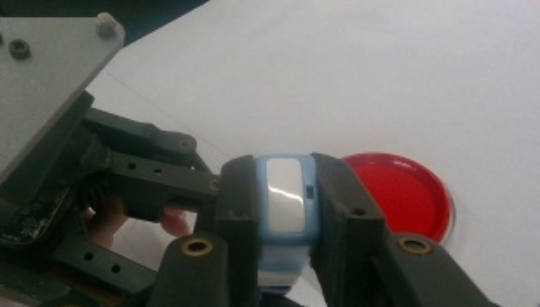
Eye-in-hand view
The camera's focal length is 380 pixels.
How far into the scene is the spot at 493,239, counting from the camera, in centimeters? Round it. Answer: Approximately 19 centimeters.
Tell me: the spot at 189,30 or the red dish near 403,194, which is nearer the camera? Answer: The red dish near 403,194.
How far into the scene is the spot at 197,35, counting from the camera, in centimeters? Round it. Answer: Approximately 45 centimeters.
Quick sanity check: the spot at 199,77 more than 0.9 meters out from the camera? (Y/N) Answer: N.
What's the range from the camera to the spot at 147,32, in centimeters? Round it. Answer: Approximately 116 centimeters.
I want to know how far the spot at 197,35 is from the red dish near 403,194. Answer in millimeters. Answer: Approximately 334 millimeters.
